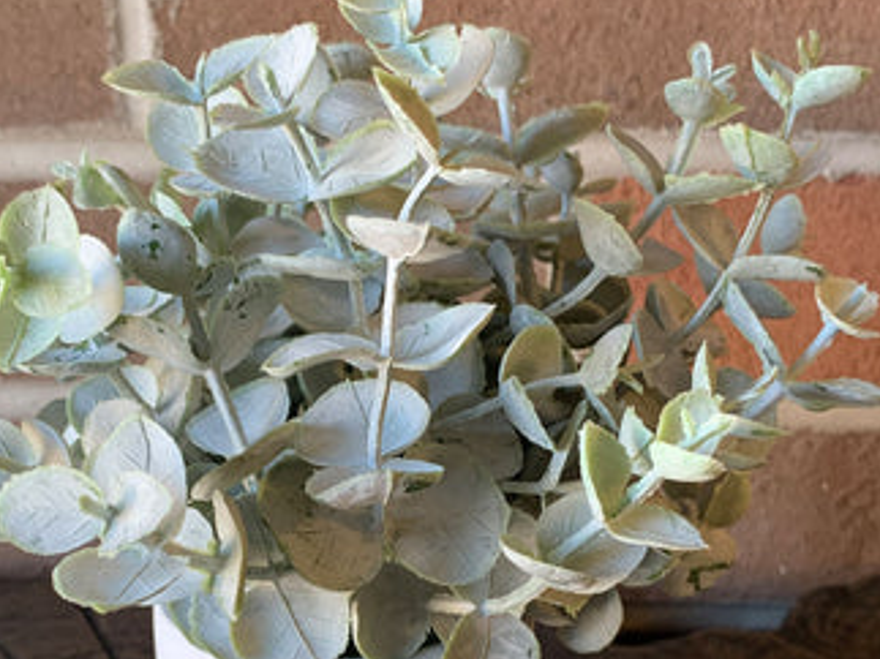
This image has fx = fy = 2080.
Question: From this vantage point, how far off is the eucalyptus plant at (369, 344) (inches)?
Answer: about 14.0 inches

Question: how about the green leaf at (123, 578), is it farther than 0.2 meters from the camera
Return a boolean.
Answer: true

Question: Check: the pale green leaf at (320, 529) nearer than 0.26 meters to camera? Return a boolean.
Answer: false

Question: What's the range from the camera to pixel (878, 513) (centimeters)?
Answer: about 59.8 centimeters

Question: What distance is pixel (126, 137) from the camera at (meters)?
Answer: about 0.554 meters

